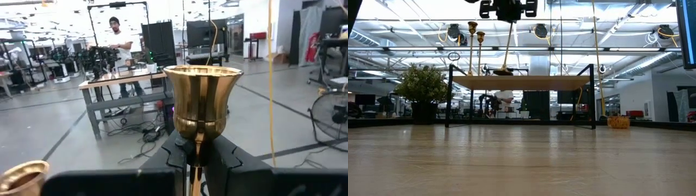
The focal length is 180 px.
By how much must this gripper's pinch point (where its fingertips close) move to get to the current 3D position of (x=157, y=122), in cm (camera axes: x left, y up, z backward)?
(27.6, -32.3, -256.9)

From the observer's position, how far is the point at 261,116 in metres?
2.71

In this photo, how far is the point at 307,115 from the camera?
2.59 meters

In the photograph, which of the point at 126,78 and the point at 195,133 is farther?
the point at 126,78

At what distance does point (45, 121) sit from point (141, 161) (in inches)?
102.74

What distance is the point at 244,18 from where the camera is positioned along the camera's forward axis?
5973 millimetres

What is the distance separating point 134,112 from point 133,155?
844 mm

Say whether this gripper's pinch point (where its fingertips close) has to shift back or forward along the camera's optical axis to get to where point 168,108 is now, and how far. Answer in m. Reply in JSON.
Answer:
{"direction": "forward", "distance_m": 2.226}

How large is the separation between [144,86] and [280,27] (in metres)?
4.88

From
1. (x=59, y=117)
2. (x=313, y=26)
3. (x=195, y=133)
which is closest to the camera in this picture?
(x=195, y=133)

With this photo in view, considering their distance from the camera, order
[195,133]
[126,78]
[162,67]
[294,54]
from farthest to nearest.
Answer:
[294,54] → [162,67] → [126,78] → [195,133]

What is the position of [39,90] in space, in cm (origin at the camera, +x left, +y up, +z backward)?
(436.9, 27.3, -559.0)

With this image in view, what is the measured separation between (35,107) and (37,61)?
1694 millimetres

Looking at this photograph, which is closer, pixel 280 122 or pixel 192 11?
pixel 280 122

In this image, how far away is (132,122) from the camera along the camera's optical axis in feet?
9.49

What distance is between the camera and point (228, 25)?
249.7cm

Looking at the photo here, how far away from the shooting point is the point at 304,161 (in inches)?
67.97

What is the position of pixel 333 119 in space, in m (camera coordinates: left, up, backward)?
(-1.704, -0.213, -1.874)

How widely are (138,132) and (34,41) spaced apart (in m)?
4.60

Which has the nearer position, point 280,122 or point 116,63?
point 280,122

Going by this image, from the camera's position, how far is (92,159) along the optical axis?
2.13 meters

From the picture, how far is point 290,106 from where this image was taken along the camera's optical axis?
9.586 ft

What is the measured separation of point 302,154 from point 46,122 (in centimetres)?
415.1

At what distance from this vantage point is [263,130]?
7.672 ft

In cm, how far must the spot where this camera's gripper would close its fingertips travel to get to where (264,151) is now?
214.7

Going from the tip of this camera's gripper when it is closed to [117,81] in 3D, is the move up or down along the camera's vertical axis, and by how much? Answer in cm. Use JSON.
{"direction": "up", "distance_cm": 25.3}

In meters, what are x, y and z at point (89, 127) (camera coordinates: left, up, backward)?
(1.452, -0.475, -2.977)
